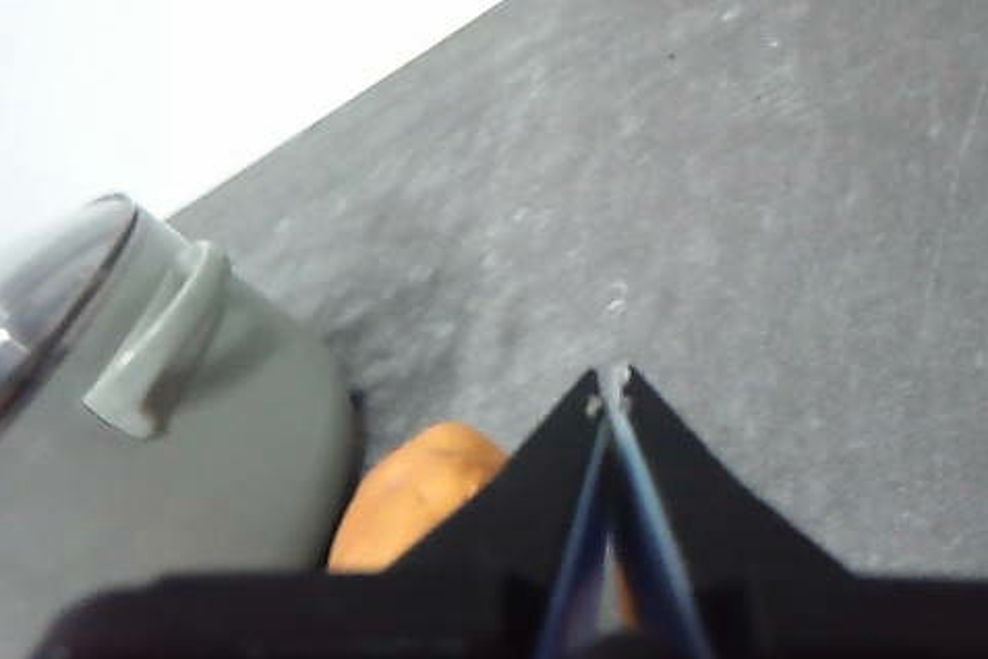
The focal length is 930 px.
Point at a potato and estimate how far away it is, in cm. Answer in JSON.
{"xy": [411, 492], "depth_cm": 25.5}
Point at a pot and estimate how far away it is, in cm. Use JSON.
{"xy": [119, 483], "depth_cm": 30.2}
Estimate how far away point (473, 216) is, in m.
0.530
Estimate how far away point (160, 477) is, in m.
0.312
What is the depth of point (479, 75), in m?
0.702
